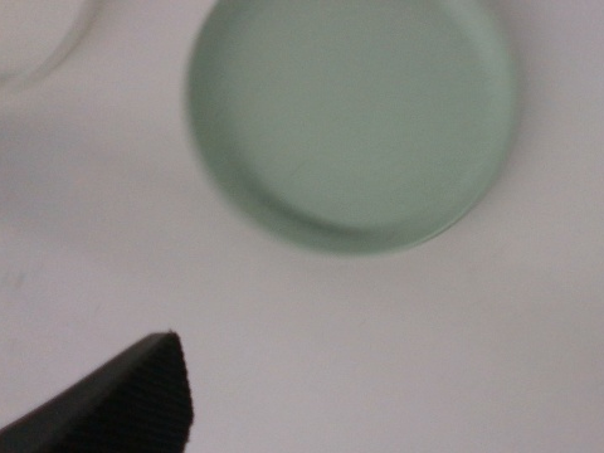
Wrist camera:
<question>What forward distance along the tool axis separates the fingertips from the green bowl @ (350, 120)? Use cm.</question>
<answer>Estimated 22 cm.</answer>
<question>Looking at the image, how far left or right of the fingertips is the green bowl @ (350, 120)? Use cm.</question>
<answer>About 3 cm left, I think.</answer>
